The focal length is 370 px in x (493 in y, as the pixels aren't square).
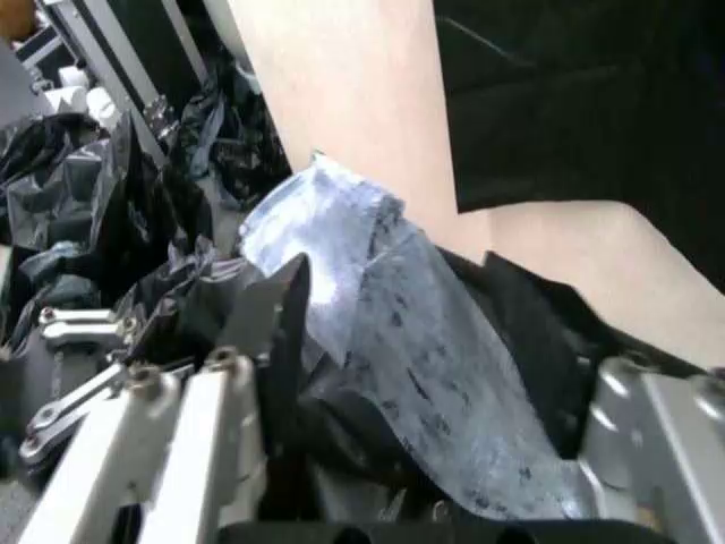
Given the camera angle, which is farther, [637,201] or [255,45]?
[255,45]

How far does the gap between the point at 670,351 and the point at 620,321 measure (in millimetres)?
58

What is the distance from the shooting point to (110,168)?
744 millimetres

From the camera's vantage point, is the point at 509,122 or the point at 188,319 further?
the point at 509,122

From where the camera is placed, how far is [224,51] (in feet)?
3.561

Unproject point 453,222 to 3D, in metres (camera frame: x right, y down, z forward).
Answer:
(0.151, -0.061, 0.581)

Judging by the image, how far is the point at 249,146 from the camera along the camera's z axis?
37.84 inches

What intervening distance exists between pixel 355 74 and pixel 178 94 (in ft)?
2.524

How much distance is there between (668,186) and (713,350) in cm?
20.2

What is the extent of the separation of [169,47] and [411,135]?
2.757 ft

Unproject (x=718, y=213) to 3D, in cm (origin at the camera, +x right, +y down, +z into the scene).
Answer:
(28.6, -3.6, 28.7)

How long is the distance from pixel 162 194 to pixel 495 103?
0.742 m

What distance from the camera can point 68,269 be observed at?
732 millimetres

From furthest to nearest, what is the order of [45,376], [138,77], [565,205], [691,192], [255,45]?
1. [138,77]
2. [255,45]
3. [565,205]
4. [691,192]
5. [45,376]

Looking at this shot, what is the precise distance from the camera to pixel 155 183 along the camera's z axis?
2.738 feet

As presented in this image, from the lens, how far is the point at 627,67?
0.281 meters

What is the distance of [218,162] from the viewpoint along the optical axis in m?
0.990

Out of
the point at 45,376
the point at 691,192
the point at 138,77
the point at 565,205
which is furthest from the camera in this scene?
the point at 138,77

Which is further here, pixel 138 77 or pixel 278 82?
pixel 138 77

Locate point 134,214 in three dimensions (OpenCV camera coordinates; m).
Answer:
(-0.483, -0.096, 0.786)

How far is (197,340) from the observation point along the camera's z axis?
0.721ft

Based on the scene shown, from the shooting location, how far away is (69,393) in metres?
0.193

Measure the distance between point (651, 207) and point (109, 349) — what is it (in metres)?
0.455
